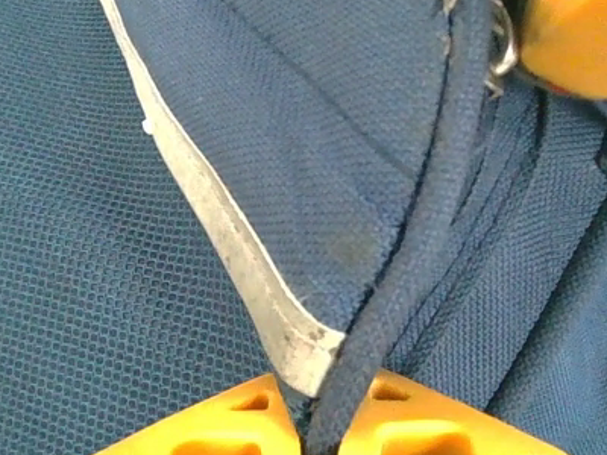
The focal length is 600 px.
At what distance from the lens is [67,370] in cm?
11.1

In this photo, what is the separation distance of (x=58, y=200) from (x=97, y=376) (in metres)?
0.037

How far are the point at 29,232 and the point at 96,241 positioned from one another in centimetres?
1.5

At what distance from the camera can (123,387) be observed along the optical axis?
109mm

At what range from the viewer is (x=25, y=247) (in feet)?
0.393

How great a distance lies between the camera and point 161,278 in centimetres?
11.3

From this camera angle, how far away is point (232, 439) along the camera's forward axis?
2.89 inches

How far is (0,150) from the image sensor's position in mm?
127

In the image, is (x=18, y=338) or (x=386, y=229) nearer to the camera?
(x=386, y=229)

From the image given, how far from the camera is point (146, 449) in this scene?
70 mm

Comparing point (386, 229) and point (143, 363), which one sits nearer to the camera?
point (386, 229)

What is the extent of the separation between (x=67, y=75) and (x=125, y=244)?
0.044m

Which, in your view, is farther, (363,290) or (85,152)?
(85,152)

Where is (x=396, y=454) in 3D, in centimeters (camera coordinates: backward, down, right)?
(-7.4, 2.7, 1.1)

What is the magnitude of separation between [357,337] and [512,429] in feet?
0.069

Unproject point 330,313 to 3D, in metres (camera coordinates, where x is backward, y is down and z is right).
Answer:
(-0.076, 0.011, 0.003)

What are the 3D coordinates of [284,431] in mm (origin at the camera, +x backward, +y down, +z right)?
(-73, 24, -2)

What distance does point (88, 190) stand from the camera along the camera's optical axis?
4.83 inches

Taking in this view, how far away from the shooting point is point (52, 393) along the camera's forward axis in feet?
0.364

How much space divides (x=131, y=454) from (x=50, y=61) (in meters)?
0.097

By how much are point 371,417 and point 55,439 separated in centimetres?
6.4
